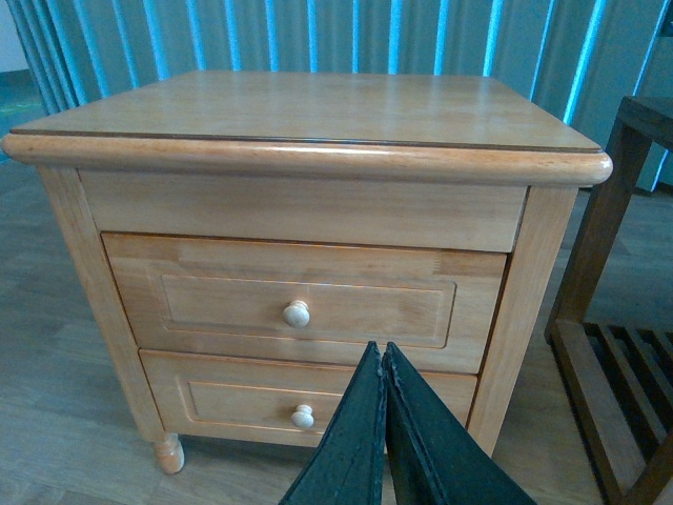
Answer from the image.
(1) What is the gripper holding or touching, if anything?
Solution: The gripper doesn't appear to be holding or touching anything.
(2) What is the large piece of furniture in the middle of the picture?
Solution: A light wooden cabinet with drawers
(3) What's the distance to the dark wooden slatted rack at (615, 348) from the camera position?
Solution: Depth: 75.2 cm.
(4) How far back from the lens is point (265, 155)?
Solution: Close to 31.4 cm.
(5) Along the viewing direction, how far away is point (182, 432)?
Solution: Somewhere near 53.8 cm.
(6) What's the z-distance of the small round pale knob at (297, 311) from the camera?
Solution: The depth is 39.1 cm.
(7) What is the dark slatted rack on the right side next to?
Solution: The dark slatted rack is next to the wooden cabinet.
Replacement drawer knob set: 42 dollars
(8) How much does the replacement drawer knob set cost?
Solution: The replacement drawer knob set costs 42 dollars.
